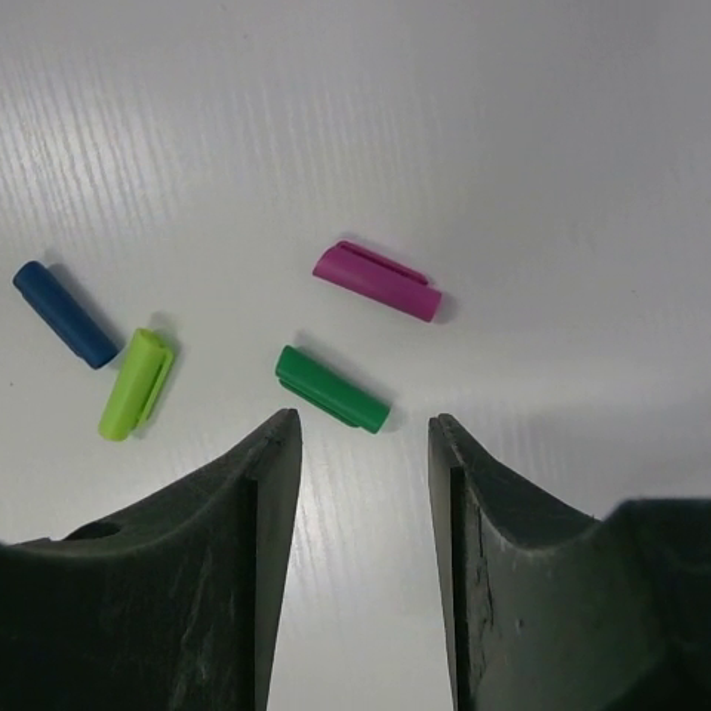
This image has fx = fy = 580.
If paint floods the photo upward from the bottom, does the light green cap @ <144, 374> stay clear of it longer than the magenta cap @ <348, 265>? no
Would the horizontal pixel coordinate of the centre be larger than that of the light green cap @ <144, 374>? yes
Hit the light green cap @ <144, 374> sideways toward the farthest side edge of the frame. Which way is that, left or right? right
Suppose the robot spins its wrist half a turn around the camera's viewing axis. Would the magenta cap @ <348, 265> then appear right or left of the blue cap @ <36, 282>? left
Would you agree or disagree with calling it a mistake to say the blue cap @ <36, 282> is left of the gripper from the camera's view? disagree
